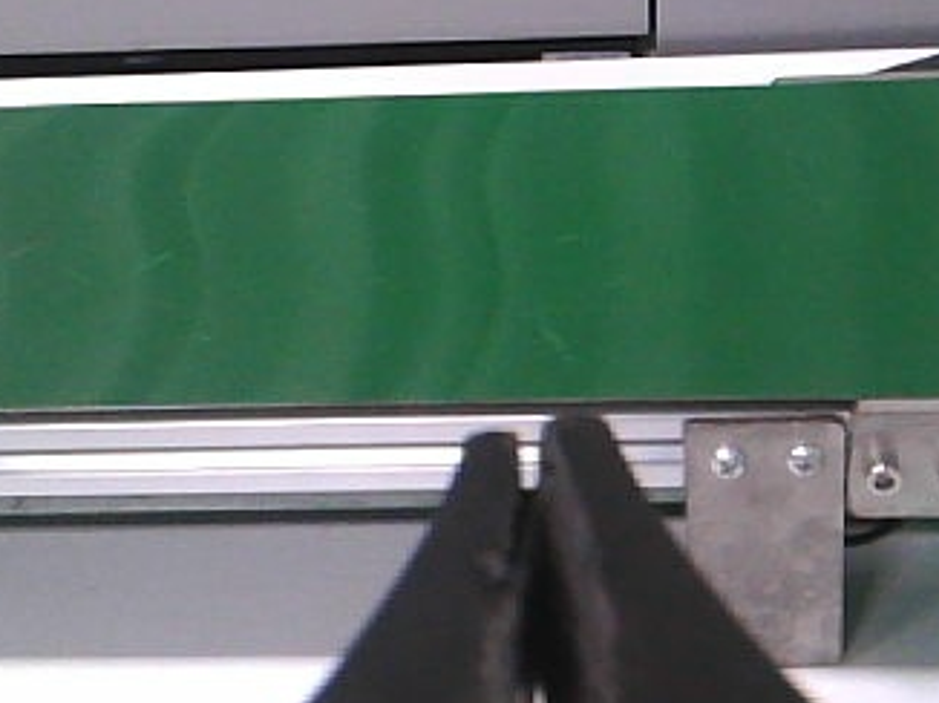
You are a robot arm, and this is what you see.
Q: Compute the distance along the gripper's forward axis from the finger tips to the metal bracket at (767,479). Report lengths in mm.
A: Approximately 157 mm.
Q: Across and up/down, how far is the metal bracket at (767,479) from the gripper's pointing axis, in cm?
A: Move 4.7 cm right and 10.0 cm down.
